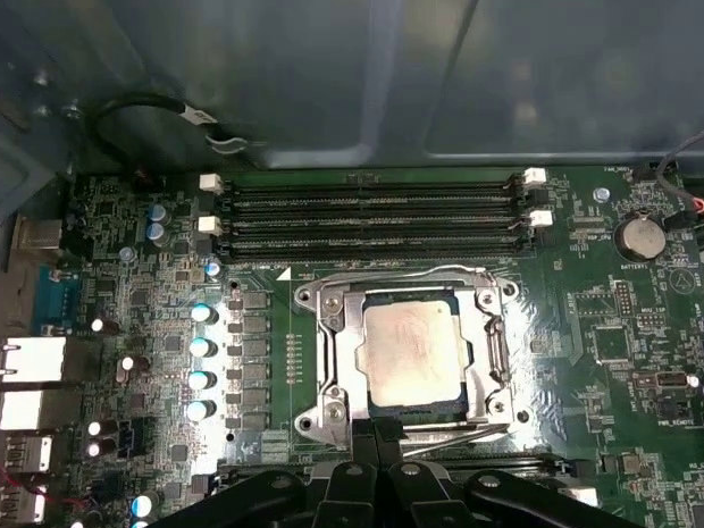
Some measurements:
Operator: Can you estimate how far the cpu near (411,353) is from pixel (194,63) (centimetres)?
Robot: About 14.0 cm.
Operator: Between pixel (370,313) and the closed cover near (346,355), what's the distance (centimetres)?
Robot: About 2.1 cm.
Operator: Report the depth value at the closed cover near (346,355). Measure in centimetres.
Robot: About 19.5 cm.
Operator: What's the depth to the cpu near (411,353) (centimetres)?
Robot: About 19.4 cm.
Operator: From this vantage point, how far off is pixel (65,365) (centimetres)?
Robot: About 17.1 cm.
Operator: Which is nearer to us in this shot, pixel (194,63) or pixel (370,313)?
Robot: Pixel (194,63).
